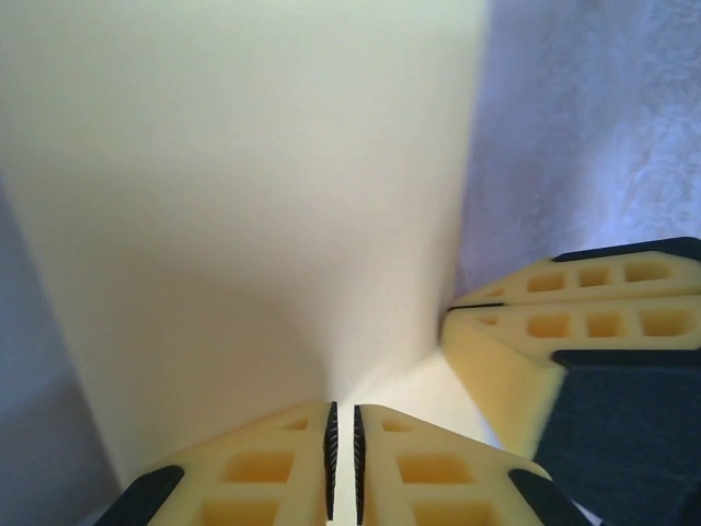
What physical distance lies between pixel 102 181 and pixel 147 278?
0.054 feet

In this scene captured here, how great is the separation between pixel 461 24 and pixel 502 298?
73 millimetres

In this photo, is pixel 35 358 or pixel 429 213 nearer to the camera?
pixel 35 358

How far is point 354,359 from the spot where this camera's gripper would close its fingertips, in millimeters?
17

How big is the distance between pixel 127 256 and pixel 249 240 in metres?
0.021

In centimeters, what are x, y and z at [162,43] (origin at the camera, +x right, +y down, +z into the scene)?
(-2.7, -3.4, 6.4)

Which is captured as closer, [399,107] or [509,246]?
[399,107]

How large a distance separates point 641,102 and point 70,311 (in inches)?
10.39

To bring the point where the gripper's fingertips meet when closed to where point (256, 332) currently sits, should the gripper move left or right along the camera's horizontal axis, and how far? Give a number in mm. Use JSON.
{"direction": "left", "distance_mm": 18}

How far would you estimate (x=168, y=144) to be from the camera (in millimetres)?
68

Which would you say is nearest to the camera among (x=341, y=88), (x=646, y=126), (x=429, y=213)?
(x=341, y=88)

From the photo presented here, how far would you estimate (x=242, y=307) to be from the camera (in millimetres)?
82

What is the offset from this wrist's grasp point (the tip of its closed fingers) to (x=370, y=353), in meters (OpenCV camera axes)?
(0.006, -0.012, 0.016)

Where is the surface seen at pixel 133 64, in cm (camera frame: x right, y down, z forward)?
(-3.1, -2.9, 6.2)

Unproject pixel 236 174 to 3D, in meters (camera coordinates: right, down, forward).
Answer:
(-0.019, -0.016, 0.076)

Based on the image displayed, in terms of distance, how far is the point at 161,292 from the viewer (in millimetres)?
71

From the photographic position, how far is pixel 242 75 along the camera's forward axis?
0.074 m

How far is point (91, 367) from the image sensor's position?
6.6 centimetres

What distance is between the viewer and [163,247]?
7.0 centimetres

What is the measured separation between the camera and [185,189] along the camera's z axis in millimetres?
71

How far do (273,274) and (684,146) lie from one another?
0.341 meters

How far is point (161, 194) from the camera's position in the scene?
0.068 m

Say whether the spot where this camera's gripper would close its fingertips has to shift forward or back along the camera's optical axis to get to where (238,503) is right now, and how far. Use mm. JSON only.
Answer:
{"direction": "back", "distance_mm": 35}

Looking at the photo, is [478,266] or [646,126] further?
[646,126]

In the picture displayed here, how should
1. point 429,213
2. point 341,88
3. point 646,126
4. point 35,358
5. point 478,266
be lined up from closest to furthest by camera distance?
1. point 35,358
2. point 341,88
3. point 429,213
4. point 478,266
5. point 646,126

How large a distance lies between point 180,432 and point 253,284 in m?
0.030

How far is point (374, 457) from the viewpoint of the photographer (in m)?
0.068
